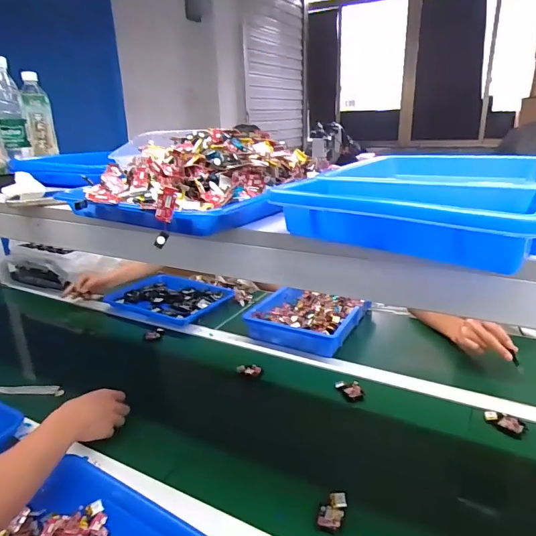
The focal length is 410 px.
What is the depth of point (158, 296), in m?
1.182
